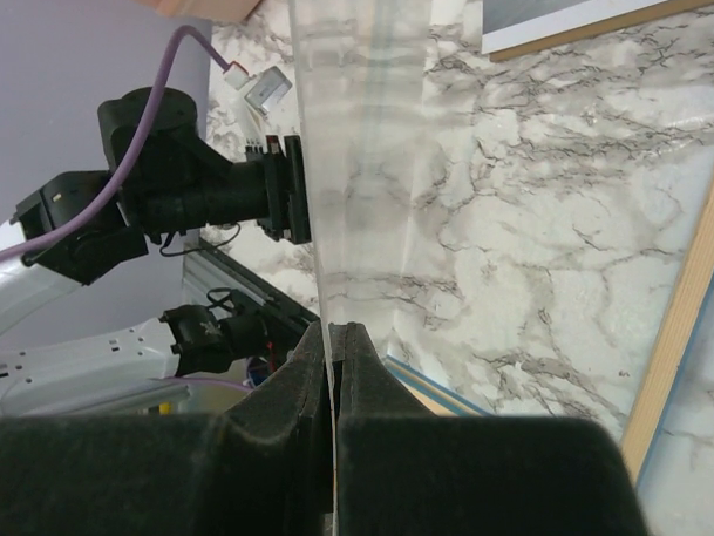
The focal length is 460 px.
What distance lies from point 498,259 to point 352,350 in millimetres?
309

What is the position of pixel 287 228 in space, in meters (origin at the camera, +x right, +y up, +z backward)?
(-0.066, 0.038, -0.439)

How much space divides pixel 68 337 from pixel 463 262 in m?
0.704

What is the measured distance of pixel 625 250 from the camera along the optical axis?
1.049 feet

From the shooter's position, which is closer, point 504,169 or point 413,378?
point 504,169

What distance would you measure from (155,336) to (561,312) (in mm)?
446

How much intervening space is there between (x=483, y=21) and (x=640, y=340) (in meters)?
0.277

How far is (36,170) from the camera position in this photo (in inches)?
26.53

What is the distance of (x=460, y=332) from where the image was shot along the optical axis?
0.431 metres

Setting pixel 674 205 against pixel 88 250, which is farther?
pixel 88 250

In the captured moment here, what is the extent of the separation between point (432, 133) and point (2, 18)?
1.926 feet

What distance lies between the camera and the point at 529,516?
1.14 inches

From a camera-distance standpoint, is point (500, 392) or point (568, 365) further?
point (500, 392)

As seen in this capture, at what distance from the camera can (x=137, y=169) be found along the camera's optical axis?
352 millimetres

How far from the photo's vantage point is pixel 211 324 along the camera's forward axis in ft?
1.982

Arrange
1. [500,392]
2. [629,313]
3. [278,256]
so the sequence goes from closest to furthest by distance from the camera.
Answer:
[629,313]
[500,392]
[278,256]

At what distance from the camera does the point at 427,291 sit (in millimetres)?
455

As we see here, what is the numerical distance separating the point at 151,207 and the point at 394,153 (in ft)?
0.768

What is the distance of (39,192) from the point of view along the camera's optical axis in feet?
1.222

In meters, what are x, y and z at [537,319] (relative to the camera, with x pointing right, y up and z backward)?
(0.147, -0.042, -0.373)

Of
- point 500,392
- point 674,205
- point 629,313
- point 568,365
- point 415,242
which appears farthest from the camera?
point 415,242

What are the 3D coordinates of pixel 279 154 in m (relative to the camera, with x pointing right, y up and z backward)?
(-0.071, 0.104, -0.423)

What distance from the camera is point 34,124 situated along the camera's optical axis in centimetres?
65.4
